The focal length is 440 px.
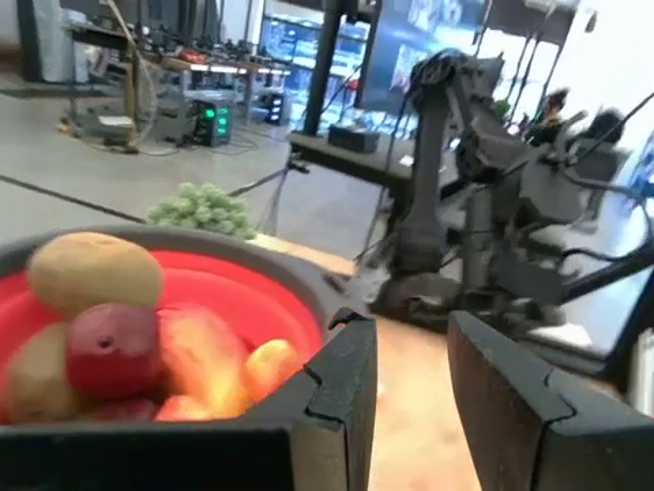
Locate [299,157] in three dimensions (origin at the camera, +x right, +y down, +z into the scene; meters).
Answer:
(-0.076, -0.245, 1.248)

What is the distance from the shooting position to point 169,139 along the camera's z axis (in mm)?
4811

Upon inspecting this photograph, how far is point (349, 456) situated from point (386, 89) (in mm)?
1127

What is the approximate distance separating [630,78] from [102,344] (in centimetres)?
561.4

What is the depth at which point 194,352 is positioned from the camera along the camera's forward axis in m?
0.25

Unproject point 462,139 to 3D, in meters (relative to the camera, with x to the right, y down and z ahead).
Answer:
(0.157, -0.122, 0.499)

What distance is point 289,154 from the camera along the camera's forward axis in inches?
50.60

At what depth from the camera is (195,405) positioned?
22.3 centimetres

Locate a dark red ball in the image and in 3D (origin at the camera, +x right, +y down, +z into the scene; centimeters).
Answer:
(111, 347), at (-9.6, 4.5, 20.6)

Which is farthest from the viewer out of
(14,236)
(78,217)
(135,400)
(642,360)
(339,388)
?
(78,217)

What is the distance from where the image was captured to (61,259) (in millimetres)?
247

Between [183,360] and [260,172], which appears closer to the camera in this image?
[183,360]

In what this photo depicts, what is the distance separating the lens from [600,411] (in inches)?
2.24

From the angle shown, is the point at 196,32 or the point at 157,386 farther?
the point at 196,32

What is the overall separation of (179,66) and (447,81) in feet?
14.99

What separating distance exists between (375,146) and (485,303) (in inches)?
32.83

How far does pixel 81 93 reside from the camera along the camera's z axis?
4.72 meters

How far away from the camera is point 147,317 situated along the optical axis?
22.2 cm
